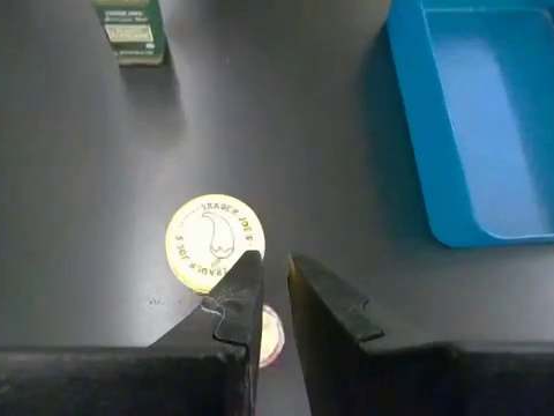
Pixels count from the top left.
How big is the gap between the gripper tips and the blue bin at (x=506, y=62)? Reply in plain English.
Straight-line range from the fingertips to the blue bin at (x=506, y=62): 37.1cm.
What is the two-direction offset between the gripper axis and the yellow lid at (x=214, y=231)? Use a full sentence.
The sideways and vertical offset from the gripper's axis to the yellow lid at (x=214, y=231) is 2.7cm to the left and 2.1cm down.
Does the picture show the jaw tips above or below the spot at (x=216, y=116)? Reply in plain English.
In the picture, the jaw tips are below the spot at (x=216, y=116).
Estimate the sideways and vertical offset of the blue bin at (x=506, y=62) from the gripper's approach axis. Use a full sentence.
The alignment correction needed for the blue bin at (x=506, y=62) in gripper coordinates is 23.4cm to the right and 5.9cm up.
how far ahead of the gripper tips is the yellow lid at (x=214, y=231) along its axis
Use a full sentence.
Counting only the direction the gripper points, the yellow lid at (x=214, y=231) is ahead of the jaw tips by 7.5cm.
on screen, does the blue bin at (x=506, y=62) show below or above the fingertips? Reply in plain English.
The blue bin at (x=506, y=62) appears above the fingertips in the camera image.
